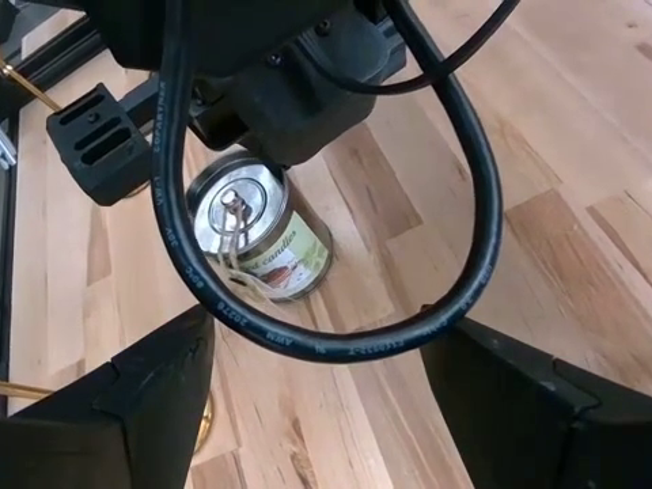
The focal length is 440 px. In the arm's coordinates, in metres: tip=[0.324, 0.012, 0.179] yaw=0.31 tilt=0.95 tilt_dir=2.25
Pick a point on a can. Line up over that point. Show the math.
Can: pixel (254, 216)
Where the gripper would land: (443, 413)
Offset right in the image ≈ -0.077 m
Offset up in the image ≈ 0.103 m
Image right, in the arm's axes = (cos(yaw), sin(yaw)) = (cos(0.31), sin(0.31)) = (0.952, 0.305)
Image up, in the arm's axes = (-sin(yaw), cos(yaw)) = (-0.305, 0.952)
Move = offset right · image right + offset up · image up = -0.077 · (0.952, 0.305) + 0.103 · (-0.305, 0.952) = (-0.105, 0.075) m
Goal = tip + move = (0.324, 0.012) + (-0.105, 0.075) = (0.219, 0.087) m
Distance to move = √((-0.105)² + 0.075²) = 0.129 m
Lined up to begin with (within 0.02 m)? 0.129 ≥ 0.02, so no
